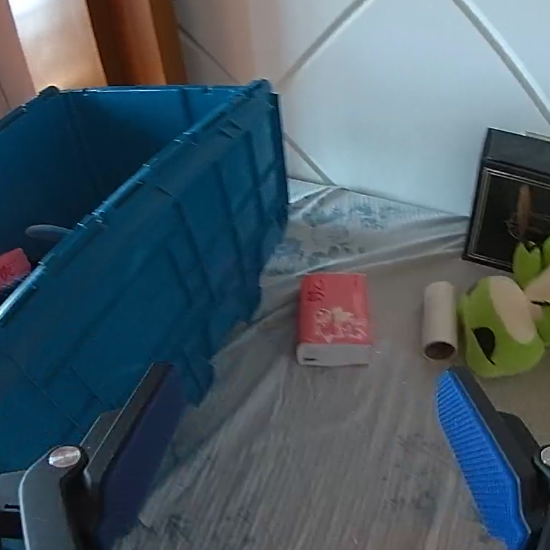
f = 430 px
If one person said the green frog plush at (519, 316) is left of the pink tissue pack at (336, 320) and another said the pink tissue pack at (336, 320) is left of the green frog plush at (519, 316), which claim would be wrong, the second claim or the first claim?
the first claim

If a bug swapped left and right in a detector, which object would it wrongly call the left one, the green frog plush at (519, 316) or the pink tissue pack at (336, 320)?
the green frog plush

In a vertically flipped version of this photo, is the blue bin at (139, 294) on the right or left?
left

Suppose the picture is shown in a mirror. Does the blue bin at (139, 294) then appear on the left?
no

